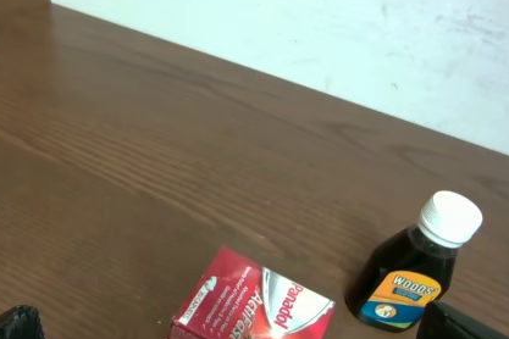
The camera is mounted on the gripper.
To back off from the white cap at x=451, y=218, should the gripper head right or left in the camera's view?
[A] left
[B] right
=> A
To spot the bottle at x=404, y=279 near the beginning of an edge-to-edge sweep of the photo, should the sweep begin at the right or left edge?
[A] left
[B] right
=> B
